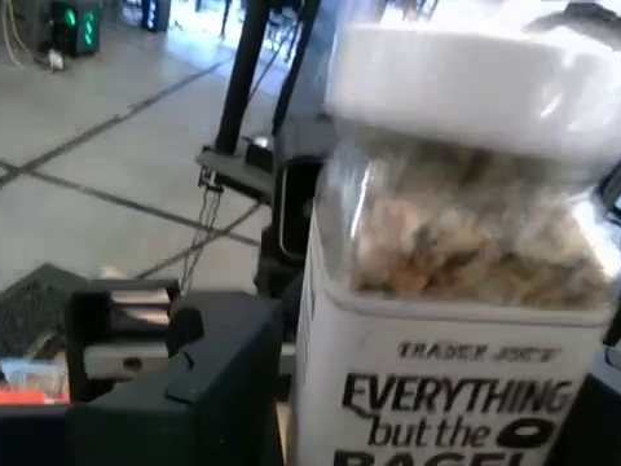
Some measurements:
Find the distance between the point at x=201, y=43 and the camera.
17.8 feet.
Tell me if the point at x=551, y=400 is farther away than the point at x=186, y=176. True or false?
False.
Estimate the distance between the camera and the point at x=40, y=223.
6.9 feet.
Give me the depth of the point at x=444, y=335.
0.2 feet.
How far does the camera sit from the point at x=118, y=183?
8.6 feet.
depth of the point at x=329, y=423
0.2 feet.
